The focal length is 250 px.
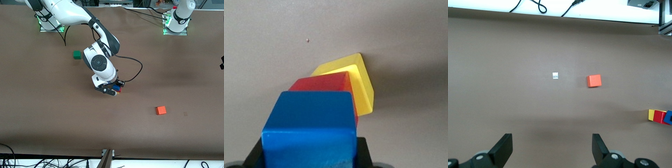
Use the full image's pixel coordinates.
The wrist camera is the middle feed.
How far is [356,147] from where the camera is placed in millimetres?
136

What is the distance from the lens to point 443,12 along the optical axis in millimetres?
238

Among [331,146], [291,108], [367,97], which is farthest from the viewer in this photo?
[367,97]

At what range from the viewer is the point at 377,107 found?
0.28 meters

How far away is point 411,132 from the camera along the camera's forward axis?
0.940 feet

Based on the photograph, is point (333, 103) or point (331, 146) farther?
point (333, 103)

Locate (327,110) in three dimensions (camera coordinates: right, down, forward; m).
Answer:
(-0.005, 0.016, 0.153)

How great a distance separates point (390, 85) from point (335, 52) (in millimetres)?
69

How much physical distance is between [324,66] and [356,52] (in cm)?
3.9

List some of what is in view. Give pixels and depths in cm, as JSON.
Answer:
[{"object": "blue block", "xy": [309, 146], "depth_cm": 13.6}, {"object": "equally matt red block", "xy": [325, 82], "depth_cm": 19.9}]

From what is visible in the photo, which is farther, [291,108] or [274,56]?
[274,56]

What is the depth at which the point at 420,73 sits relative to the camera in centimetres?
26.2

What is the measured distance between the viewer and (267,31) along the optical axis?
0.895 feet

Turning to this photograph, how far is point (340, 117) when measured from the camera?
145 millimetres

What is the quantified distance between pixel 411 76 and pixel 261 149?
0.18 metres

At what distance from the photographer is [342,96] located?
0.17 metres

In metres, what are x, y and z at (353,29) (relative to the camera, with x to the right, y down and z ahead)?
(0.018, -0.058, 0.257)

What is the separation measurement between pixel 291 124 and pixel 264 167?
0.092 ft
